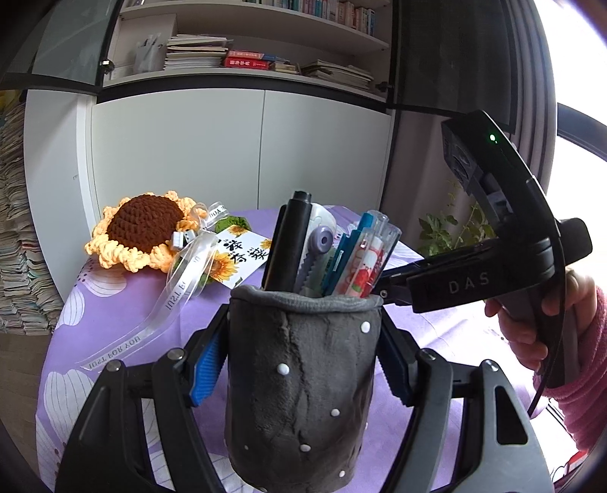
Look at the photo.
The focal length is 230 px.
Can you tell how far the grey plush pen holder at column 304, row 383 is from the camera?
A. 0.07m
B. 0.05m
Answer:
A
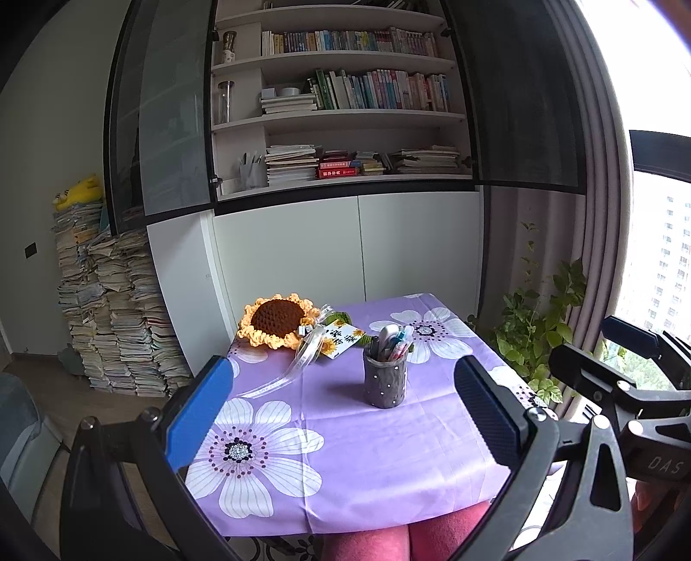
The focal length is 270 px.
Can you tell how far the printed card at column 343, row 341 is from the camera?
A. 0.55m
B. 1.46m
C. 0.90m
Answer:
A
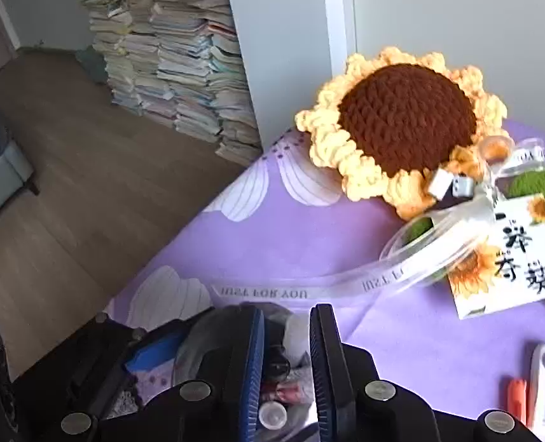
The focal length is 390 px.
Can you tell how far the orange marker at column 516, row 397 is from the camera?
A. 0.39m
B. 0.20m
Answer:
B
